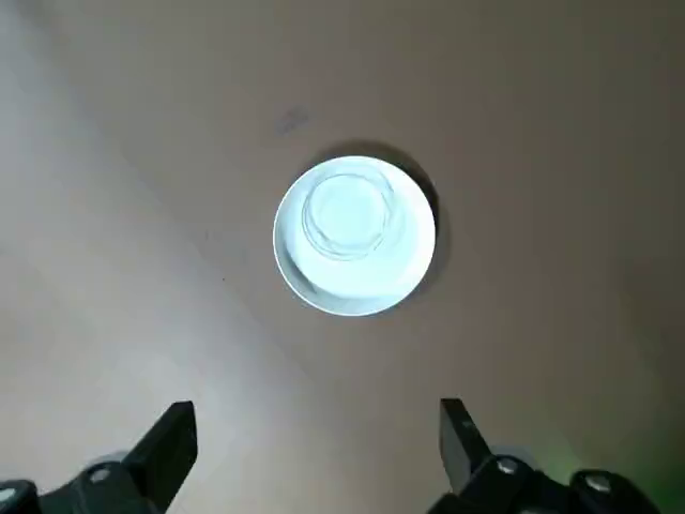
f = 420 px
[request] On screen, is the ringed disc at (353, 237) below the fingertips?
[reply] No.
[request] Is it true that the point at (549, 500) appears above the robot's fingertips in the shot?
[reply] No.
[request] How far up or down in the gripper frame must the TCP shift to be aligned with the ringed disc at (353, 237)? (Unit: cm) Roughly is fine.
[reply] The gripper should go 4 cm up.
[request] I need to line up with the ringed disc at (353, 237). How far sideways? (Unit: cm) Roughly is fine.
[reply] 2 cm right, roughly.
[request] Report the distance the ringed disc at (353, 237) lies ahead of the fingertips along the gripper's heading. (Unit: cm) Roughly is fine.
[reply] Looks like 34 cm.
